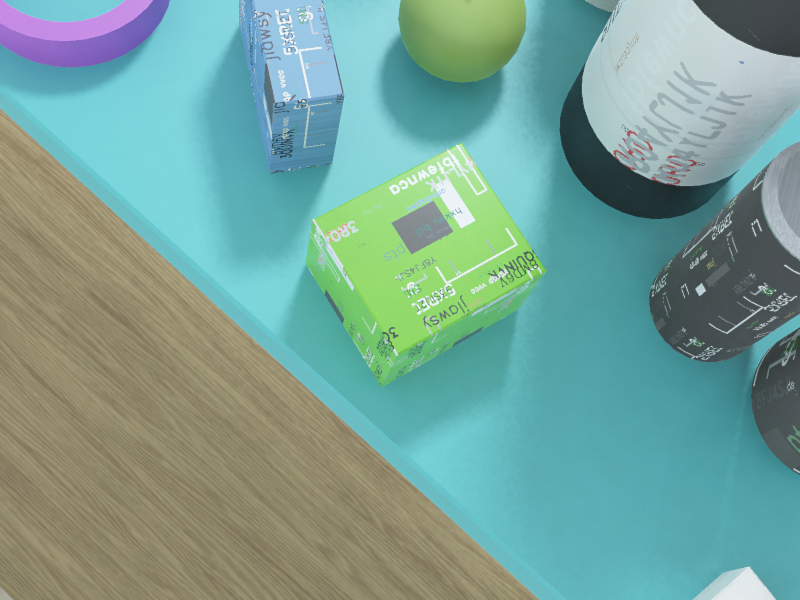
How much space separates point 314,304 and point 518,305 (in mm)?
92

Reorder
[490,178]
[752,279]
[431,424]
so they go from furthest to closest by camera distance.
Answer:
[490,178]
[431,424]
[752,279]

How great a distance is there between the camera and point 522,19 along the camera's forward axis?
0.544 metres

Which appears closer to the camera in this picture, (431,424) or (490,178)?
(431,424)

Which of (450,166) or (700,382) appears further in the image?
(700,382)

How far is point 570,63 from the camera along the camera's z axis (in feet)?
1.931

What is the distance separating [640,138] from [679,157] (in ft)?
0.060

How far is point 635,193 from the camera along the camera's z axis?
0.546 metres

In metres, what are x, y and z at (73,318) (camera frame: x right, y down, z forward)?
(-0.393, 0.022, 1.426)

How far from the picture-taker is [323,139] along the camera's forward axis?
526 mm

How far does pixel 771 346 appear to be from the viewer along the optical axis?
1.822ft

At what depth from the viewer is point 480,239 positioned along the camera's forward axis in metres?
0.493

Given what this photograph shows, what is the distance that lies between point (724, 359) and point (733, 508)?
67 millimetres

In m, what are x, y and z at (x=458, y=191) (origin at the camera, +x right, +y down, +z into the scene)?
(0.025, -0.046, 0.498)

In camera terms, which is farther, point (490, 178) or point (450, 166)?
point (490, 178)

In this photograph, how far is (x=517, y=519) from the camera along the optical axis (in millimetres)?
515

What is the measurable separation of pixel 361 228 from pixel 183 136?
115 mm

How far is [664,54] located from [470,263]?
0.113 m

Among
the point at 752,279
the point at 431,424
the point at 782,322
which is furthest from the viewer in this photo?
the point at 431,424

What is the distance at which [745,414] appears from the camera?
543 mm

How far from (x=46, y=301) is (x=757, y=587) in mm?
1107

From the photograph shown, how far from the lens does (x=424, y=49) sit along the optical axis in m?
0.541

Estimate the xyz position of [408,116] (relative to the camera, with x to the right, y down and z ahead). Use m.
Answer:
(0.004, -0.088, 0.568)
